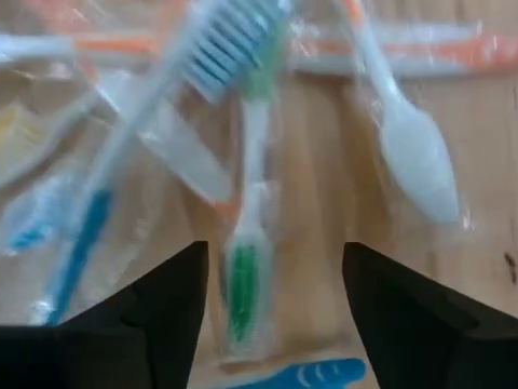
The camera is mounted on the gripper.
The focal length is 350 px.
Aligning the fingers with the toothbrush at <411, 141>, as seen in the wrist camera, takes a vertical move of 0.04 metres up.
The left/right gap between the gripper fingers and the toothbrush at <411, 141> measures 0.03 metres to the right.
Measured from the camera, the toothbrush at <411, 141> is 0.09 metres away.
